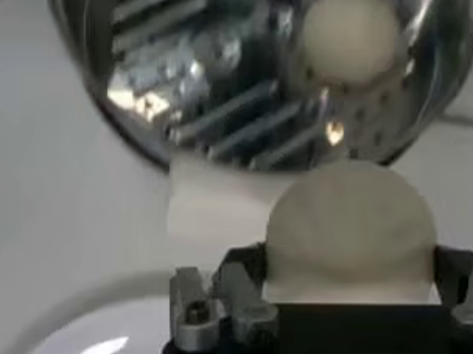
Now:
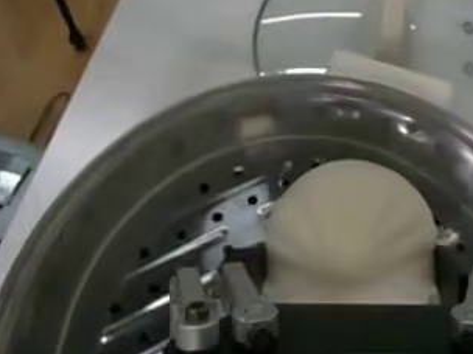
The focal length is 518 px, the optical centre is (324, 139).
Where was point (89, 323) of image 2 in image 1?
[102, 3]
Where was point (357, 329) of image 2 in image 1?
on the gripper
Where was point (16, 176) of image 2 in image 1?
out of view
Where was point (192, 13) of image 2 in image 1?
out of view
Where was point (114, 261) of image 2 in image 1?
out of view
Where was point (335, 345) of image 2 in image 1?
on the gripper
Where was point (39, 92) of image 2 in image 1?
out of view
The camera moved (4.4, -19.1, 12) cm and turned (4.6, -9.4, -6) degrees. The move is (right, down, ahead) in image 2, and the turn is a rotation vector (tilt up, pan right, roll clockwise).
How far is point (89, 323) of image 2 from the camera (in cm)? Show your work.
In image 1: (102, 3)
Lens distortion: small
With the camera's turn undone = (102, 3) rotated by (-4.6, 9.4, 6) degrees = (212, 36)
Disparity in y = 36 − 323 = -287 px
Pixels from centre = 36 − 139 = -103 px
Depth = (focal length × move down − pixels from centre × move ahead) ÷ disparity = (518 × (-19.1) − (-103) × 12) ÷ (-287) = (-9893.8 − (-1236)) ÷ (-287) = -8657.8 ÷ (-287) = 30.2 cm
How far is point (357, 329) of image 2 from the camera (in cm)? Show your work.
In image 1: it moves with the camera, so can't triangulate
Depth by eye ≈ 15.8 cm
